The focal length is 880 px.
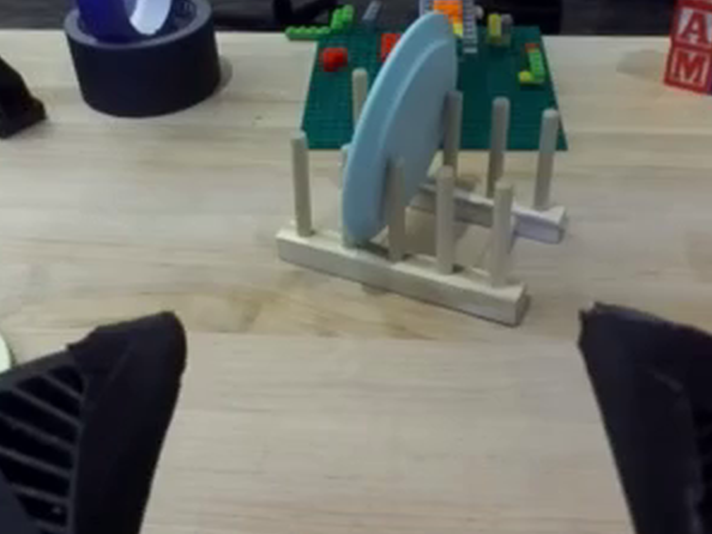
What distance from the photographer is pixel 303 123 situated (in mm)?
547

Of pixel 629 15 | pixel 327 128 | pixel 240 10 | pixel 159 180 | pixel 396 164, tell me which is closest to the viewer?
pixel 396 164

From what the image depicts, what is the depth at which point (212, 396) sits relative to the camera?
1.251 feet

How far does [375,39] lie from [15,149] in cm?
25.0

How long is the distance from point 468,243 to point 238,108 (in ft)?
0.642

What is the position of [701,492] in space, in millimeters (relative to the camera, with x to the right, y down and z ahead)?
(49, 32, 123)

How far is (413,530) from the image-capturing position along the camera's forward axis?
0.327 m

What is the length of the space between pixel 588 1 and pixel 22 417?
270.6cm

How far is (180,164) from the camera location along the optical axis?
51.9cm

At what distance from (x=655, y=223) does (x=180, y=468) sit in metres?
0.275

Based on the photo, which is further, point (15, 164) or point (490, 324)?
point (15, 164)

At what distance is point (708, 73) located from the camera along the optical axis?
55.9 cm

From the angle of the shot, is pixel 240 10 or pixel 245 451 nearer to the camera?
pixel 245 451

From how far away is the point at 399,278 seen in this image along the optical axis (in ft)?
1.376

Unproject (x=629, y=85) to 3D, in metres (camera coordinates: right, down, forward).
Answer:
(0.182, -0.122, 0.579)

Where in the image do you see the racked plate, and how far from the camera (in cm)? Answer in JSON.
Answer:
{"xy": [396, 130], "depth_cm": 38.4}

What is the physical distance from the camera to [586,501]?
1.095 feet

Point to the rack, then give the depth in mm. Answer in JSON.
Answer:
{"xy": [415, 257], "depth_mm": 424}

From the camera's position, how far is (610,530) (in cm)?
32.4
